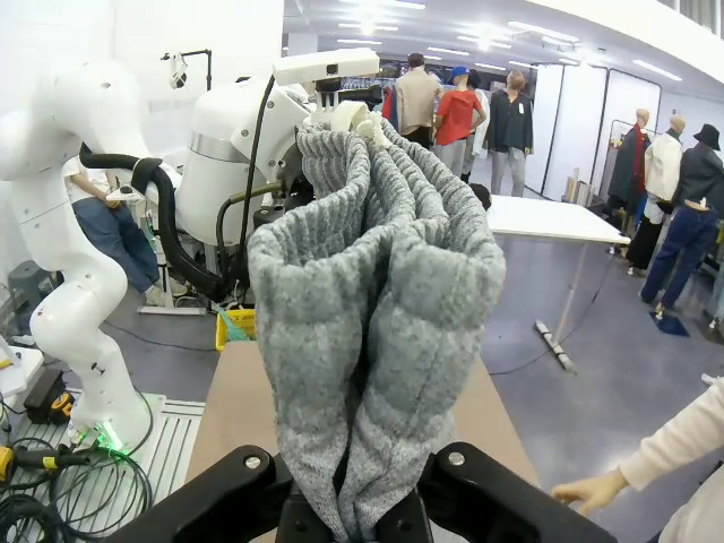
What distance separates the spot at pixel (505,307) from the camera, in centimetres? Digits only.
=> 278.8
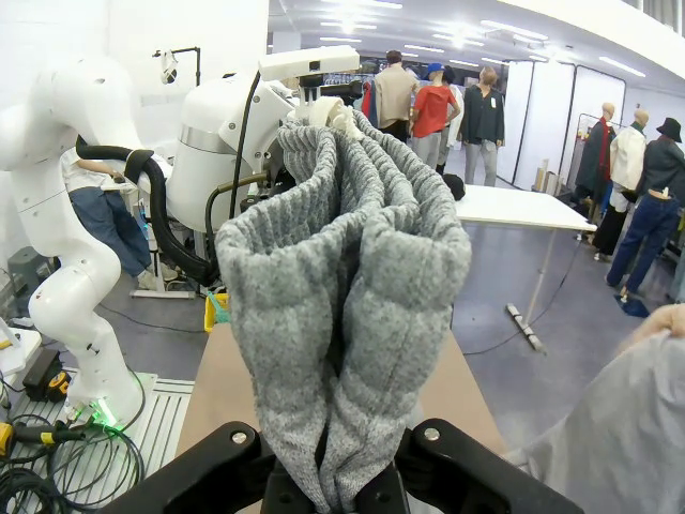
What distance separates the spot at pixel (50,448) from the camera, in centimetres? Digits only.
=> 62.1
